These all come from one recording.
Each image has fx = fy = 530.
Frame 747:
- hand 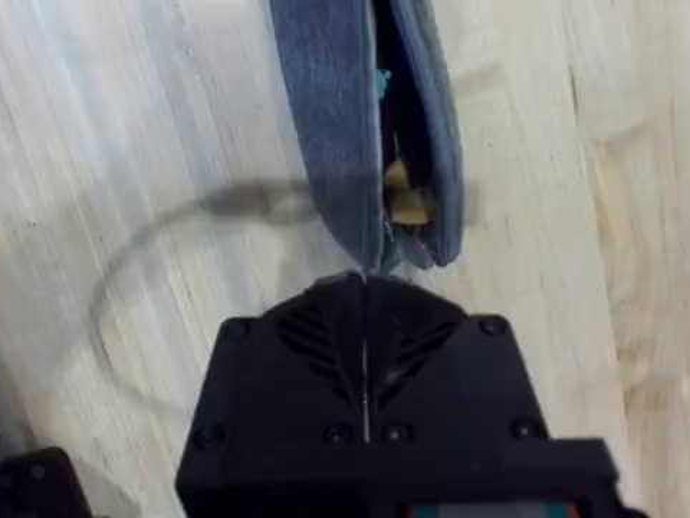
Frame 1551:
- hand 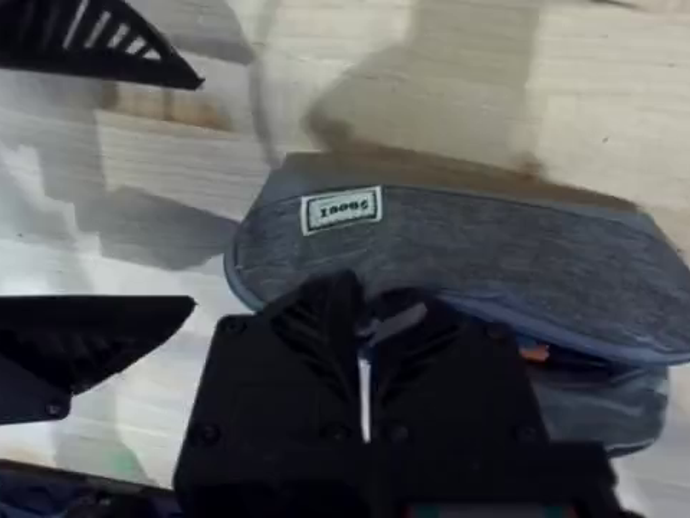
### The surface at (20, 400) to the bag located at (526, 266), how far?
202 mm

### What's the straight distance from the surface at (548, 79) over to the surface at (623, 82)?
36 mm

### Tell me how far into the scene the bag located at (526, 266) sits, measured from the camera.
209 mm

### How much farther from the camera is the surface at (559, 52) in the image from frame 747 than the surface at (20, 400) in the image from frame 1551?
126 mm

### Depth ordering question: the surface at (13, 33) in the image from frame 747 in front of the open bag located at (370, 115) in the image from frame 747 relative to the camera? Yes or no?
no

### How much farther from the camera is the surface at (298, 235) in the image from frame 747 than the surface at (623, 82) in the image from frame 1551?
85 mm

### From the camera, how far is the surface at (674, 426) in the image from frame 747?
387 mm

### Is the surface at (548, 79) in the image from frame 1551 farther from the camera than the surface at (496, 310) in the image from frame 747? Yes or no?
no

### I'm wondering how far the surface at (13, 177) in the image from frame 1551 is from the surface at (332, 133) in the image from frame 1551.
194 mm

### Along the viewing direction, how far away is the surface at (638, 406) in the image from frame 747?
382 mm

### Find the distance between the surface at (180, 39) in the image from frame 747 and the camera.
311 mm

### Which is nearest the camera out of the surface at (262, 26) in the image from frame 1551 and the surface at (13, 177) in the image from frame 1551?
the surface at (262, 26) in the image from frame 1551

